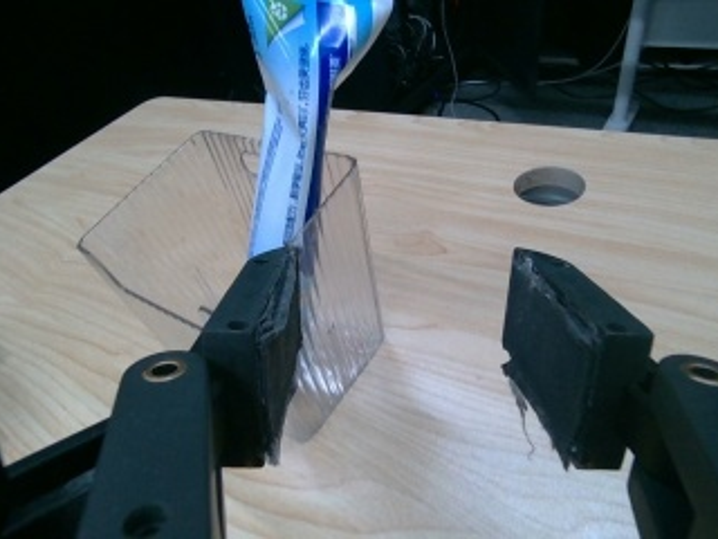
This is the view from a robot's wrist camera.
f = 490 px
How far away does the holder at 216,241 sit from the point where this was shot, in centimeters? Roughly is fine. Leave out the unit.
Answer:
29
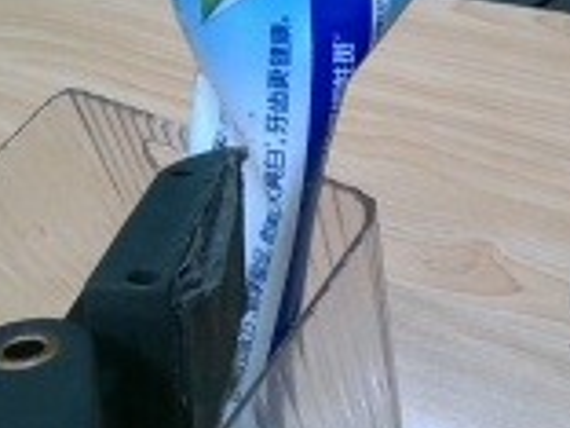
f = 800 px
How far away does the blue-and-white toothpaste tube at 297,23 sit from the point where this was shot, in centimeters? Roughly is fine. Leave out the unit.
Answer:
13
